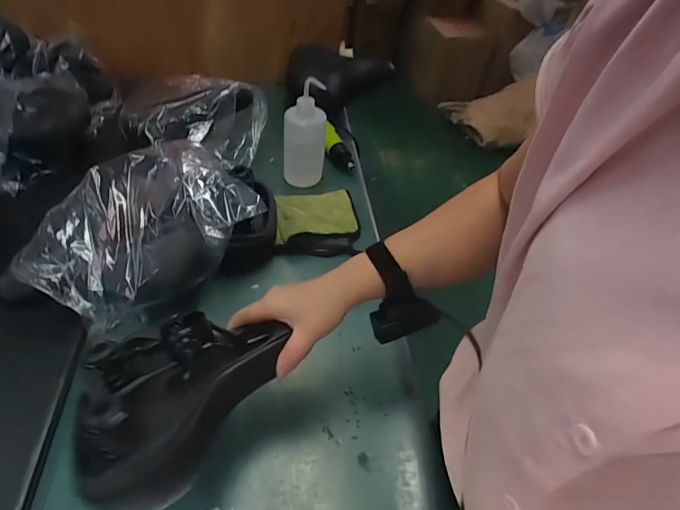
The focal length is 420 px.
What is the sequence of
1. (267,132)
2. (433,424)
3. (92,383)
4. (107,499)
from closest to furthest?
1. (107,499)
2. (92,383)
3. (433,424)
4. (267,132)

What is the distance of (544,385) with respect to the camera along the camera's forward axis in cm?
21.2

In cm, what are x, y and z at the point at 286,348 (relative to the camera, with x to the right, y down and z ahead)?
(-5.5, 9.3, 41.7)

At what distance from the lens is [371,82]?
3.534ft

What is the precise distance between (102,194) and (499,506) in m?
0.551

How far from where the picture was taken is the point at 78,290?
462 millimetres

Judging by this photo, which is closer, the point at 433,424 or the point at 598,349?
the point at 598,349

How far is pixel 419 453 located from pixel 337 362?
0.498 feet

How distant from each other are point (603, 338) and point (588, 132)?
0.102m

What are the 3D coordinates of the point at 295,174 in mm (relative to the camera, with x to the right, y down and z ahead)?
(-87, -153, 788)

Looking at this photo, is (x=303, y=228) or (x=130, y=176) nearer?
(x=130, y=176)

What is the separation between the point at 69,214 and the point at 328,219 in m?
0.401

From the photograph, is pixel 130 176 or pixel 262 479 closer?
pixel 262 479

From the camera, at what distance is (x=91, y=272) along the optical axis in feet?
1.545

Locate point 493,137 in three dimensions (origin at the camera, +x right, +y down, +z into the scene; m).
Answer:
(0.882, -0.683, 2.534)

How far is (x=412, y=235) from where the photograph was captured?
437 millimetres

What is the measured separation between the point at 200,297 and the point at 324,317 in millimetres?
270

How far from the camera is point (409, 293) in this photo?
457 millimetres

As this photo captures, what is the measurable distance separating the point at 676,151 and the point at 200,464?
398 millimetres

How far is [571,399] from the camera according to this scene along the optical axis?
0.647 feet

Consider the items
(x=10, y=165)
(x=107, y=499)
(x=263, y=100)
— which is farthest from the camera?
(x=263, y=100)

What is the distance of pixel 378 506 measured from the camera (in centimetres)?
45.7

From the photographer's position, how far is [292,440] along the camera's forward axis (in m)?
0.493
